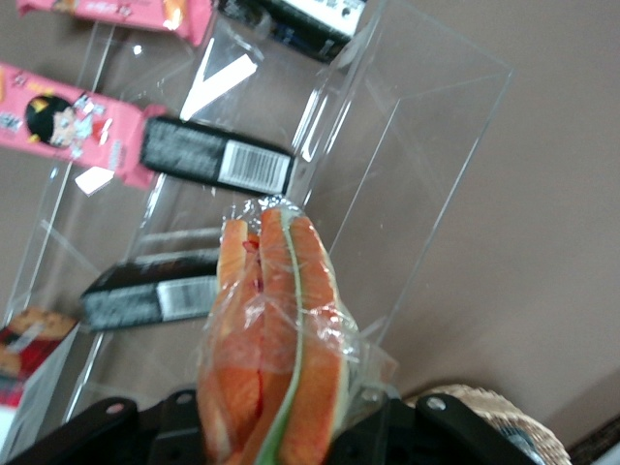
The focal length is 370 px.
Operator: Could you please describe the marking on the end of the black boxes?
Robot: The black boxes have a white barcode label with dark stripes.
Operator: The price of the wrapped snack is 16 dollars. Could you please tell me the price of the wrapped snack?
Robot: 16 dollars
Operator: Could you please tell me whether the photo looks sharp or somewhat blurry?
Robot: Somewhat blurry
Operator: distance camera the surface at 354,229
In centimetres, please. No need to be exact. Use a full sentence.
Robot: By my estimate, the surface at 354,229 is 35 cm from the camera.
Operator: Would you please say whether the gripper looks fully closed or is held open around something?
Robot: Held open around something
